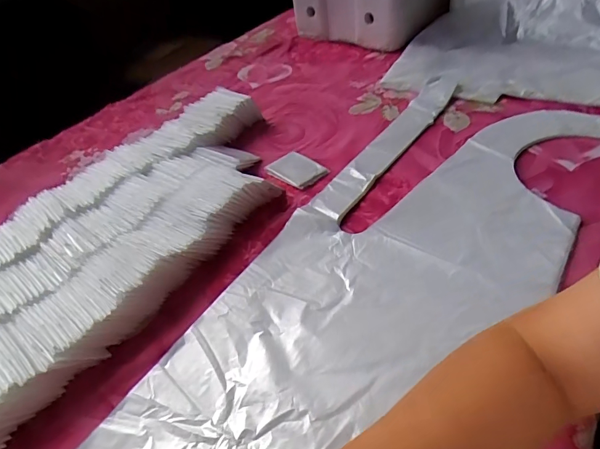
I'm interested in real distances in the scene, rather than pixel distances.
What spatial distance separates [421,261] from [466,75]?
454mm

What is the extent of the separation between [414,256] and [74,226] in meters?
0.423

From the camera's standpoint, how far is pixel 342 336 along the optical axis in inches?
16.60

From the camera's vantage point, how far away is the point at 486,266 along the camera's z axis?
46.3 centimetres

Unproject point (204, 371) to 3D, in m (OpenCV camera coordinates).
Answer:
(-0.095, 0.146, 0.409)

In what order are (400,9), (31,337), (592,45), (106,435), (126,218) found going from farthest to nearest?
(400,9) > (592,45) > (126,218) > (31,337) > (106,435)

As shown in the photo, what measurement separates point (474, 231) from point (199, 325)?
34.4 cm

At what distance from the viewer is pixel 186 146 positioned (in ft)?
2.125

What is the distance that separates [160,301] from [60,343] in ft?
0.345

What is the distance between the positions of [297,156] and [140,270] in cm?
31.1

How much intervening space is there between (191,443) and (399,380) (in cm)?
19.6

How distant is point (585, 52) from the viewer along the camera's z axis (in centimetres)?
76.1

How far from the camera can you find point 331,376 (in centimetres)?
39.2

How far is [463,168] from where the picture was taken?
0.591m

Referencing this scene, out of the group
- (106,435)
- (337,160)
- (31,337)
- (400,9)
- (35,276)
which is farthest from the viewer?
(400,9)

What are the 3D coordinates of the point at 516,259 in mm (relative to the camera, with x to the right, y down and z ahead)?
(245, 39, 467)

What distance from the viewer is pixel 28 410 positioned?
38.6cm

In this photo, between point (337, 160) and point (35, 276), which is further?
point (337, 160)

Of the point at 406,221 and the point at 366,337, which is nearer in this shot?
the point at 366,337

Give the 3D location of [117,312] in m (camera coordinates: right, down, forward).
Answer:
(-0.190, 0.092, 0.431)

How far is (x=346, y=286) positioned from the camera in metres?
0.470

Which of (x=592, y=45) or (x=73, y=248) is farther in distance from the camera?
(x=592, y=45)

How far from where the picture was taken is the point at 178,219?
1.696 feet
